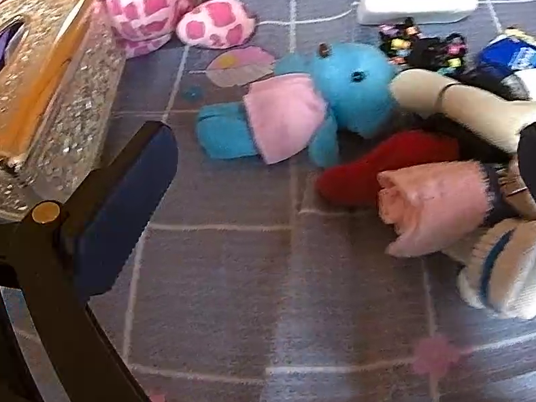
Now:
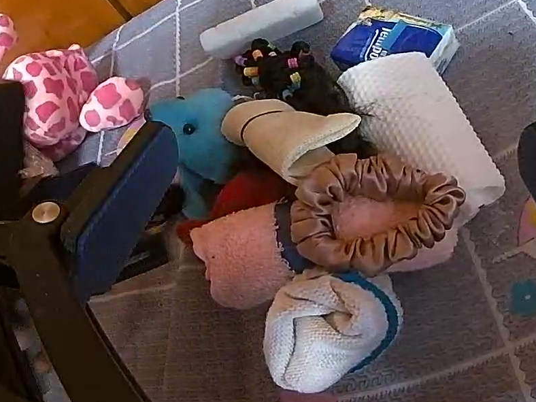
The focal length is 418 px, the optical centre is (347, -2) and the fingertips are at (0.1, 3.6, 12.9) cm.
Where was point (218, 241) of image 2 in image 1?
[433, 185]
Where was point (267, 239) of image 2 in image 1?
[481, 189]
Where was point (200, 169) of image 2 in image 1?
[349, 118]
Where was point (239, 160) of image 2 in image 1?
[396, 119]
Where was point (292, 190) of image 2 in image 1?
[505, 155]
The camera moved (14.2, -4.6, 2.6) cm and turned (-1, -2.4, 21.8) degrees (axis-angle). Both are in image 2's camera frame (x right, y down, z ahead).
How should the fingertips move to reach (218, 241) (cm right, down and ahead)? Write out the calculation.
Match in image 1: (433, 185)
Lens distortion: too large to triangulate
Depth by eye ≈ 16.4 cm
Right of the camera ≈ -6.0 cm
Down from the camera ≈ 11.3 cm
From the fingertips = (right, down, depth) - fingertips = (-6.0, 11.3, 16.4) - (0.1, 3.6, 12.9) = (-6.1, 7.7, 3.5) cm
Would the fingertips close on that exact spot? no
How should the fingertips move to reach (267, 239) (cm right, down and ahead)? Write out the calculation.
Match in image 1: (481, 189)
Lens distortion: too large to triangulate
Depth by eye ≈ 16.2 cm
Right of the camera ≈ -3.6 cm
Down from the camera ≈ 10.7 cm
From the fingertips = (right, down, depth) - fingertips = (-3.6, 10.7, 16.2) - (0.1, 3.6, 12.9) = (-3.7, 7.1, 3.3) cm
Would the fingertips close on that exact spot? no
